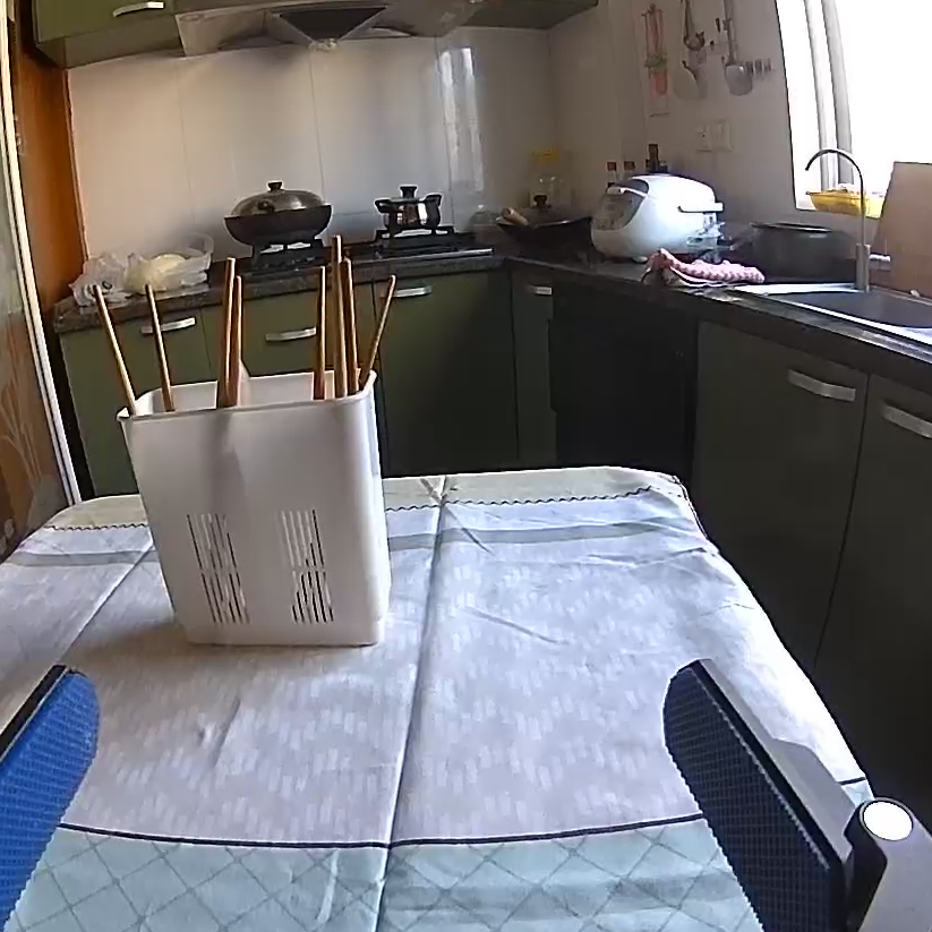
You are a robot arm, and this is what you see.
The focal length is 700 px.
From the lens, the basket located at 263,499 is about 38cm away.
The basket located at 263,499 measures 14cm across.
